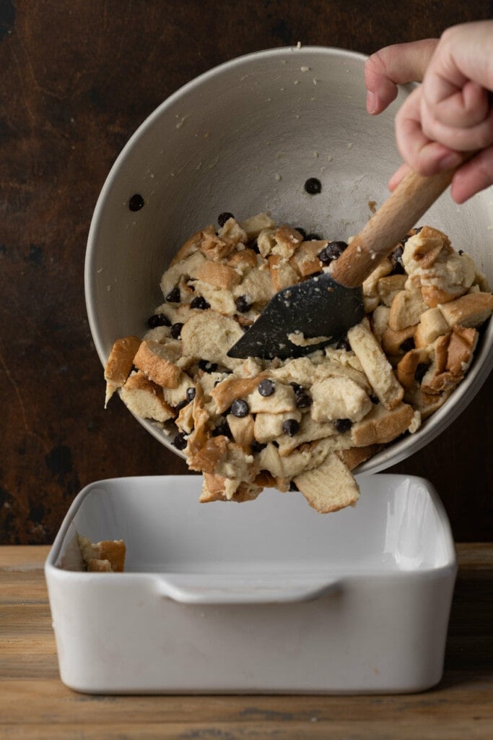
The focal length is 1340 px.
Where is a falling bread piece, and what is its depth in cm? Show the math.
Position in the image: (120, 364)
Edges: (104, 406), (130, 337)
Span in the image = sqrt((130 - 104)^2 + (406 - 337)^2) = 74 px
Actual span ≈ 4.5 cm
Depth = focal length * actual span / span in the image = 1340 * 4.5 / 74 = 81.5 cm
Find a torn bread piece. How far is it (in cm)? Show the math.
Position in the image: (375, 365)
Edges: (356, 326), (395, 405)
Span in the image = sqrt((395 - 356)^2 + (405 - 326)^2) = 88 px
Actual span ≈ 5.2 cm
Depth = focal length * actual span / span in the image = 1340 * 5.2 / 88 = 79.2 cm
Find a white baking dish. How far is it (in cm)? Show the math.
Position in the image: (255, 590)
Edges: (51, 592), (453, 584)
Span in the image = sqrt((453 - 51)^2 + (592 - 584)^2) = 402 px
Actual span ≈ 22.4 cm
Depth = focal length * actual span / span in the image = 1340 * 22.4 / 402 = 74.7 cm
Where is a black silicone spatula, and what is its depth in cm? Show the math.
Position in the image: (343, 279)
Edges: (260, 357), (456, 168)
Span in the image = sqrt((456 - 260)^2 + (357 - 168)^2) = 272 px
Actual span ≈ 15.9 cm
Depth = focal length * actual span / span in the image = 1340 * 15.9 / 272 = 78.3 cm
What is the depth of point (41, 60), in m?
0.929
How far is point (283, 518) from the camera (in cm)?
89.2
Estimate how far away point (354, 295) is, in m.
0.791
